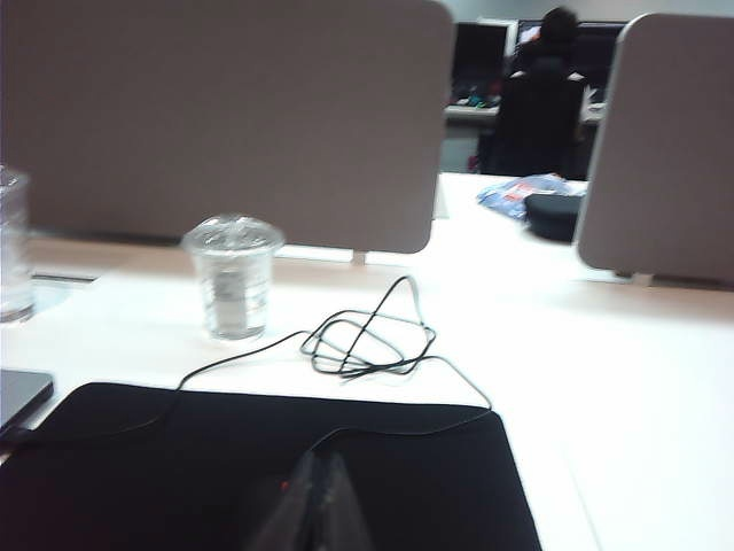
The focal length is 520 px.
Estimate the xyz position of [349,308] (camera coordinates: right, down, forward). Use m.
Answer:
(-0.029, 0.041, 0.624)

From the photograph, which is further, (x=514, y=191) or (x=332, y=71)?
(x=514, y=191)

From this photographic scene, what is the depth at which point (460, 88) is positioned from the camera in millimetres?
3628

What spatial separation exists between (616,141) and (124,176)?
0.657 meters

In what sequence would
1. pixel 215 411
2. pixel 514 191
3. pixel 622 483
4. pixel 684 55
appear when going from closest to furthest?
1. pixel 622 483
2. pixel 215 411
3. pixel 684 55
4. pixel 514 191

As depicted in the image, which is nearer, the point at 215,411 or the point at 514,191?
the point at 215,411

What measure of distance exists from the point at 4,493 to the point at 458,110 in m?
3.468

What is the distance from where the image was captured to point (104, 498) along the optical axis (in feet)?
1.100

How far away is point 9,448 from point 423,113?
540 millimetres

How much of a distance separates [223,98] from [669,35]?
54.3cm

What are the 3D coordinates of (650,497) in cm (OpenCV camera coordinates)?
(19.5, 15.8, 36.9)

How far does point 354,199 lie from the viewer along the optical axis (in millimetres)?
712

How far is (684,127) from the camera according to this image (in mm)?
647

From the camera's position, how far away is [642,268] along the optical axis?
0.728 meters

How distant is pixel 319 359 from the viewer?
1.682ft

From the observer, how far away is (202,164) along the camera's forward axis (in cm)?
71.2

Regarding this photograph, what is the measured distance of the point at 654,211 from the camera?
0.694m
